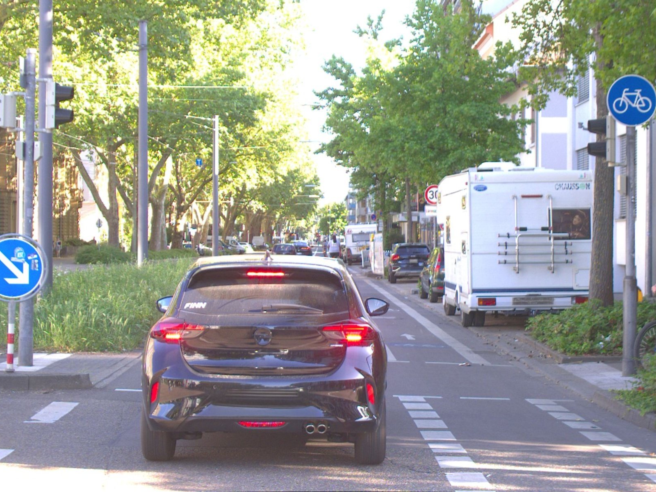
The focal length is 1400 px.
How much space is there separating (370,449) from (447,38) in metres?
33.9

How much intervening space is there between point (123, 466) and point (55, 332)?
30.0 feet

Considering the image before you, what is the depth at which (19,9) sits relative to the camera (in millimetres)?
46086

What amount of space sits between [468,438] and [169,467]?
3.28m

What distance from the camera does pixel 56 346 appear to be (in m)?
18.5

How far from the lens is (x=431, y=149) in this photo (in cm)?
4154

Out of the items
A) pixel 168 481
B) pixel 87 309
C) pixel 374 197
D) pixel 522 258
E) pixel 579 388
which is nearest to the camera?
pixel 168 481

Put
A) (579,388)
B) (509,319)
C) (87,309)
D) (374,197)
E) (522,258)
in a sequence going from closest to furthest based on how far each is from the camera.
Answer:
1. (579,388)
2. (87,309)
3. (522,258)
4. (509,319)
5. (374,197)

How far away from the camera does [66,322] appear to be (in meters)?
18.8

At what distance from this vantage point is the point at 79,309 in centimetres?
1979

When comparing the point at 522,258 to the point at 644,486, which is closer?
the point at 644,486

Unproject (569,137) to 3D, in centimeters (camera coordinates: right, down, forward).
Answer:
(886, -394, 5155)

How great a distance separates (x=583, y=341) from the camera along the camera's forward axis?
19.1 m

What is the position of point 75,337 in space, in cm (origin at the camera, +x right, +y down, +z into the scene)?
(-337, 121, 1872)

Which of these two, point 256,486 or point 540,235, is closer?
point 256,486

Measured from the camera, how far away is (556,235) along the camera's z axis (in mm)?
24155

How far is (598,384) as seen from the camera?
1646 centimetres

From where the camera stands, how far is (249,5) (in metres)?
50.3

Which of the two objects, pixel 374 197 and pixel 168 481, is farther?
pixel 374 197

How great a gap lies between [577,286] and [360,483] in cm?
1542

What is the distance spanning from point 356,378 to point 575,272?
52.0 feet

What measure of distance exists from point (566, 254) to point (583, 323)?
3.75 meters

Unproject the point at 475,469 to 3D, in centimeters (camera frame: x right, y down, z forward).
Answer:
(104, 157, 993)
